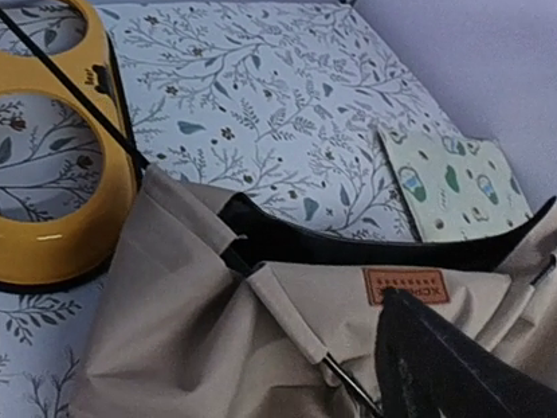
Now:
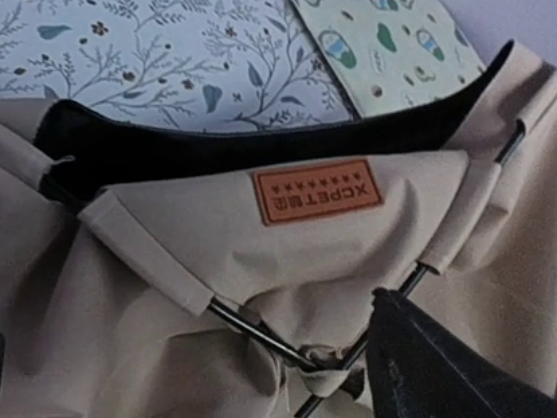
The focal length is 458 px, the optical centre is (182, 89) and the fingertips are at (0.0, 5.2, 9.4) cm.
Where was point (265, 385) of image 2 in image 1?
out of view
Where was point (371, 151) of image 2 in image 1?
[442, 266]
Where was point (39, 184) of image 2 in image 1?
[223, 251]
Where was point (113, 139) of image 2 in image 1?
[261, 227]
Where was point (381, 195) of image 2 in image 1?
[449, 296]
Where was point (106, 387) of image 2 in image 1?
[225, 413]
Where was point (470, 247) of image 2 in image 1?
[502, 350]
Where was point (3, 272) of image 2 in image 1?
[178, 311]
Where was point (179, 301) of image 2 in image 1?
[303, 351]
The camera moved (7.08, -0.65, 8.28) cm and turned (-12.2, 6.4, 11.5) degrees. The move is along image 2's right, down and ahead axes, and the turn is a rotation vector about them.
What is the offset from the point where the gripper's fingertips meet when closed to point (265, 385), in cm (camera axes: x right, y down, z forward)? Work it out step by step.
Match in image 1: out of view, so can't triangulate
Estimated depth ≈ 19.1 cm
Right of the camera ≈ 4.1 cm
Down from the camera ≈ 14.6 cm
From the fingertips = (right, down, depth) − fingertips = (4.1, 14.6, 19.1) − (0.0, 5.2, 9.4) = (4.1, 9.4, 9.7) cm
Is that point where the fingertips would close? no
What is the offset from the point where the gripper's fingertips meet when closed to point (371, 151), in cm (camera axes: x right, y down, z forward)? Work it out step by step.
Match in image 1: (442, 266)
Lens distortion: too large to triangulate
Estimated depth ≈ 26.7 cm
Right of the camera ≈ 11.7 cm
Down from the camera ≈ 3.8 cm
From the fingertips = (right, down, depth) − fingertips = (11.7, 3.8, 26.7) − (0.0, 5.2, 9.4) = (11.7, -1.4, 17.3) cm
Is that point where the fingertips would close? no
